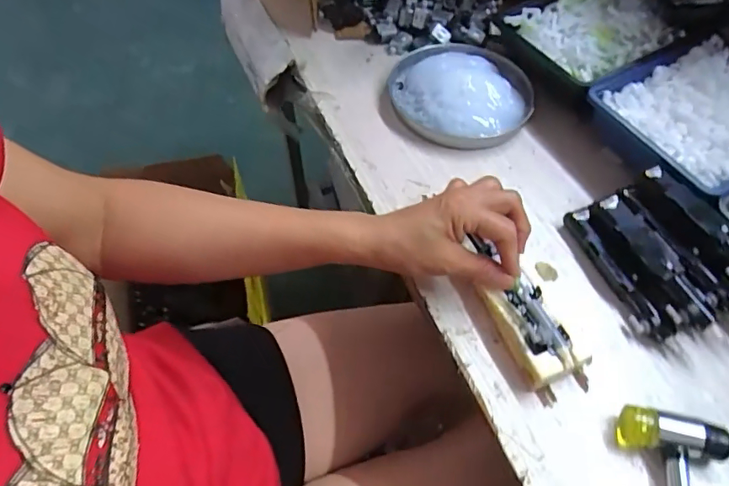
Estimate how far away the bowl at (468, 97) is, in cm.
52.1
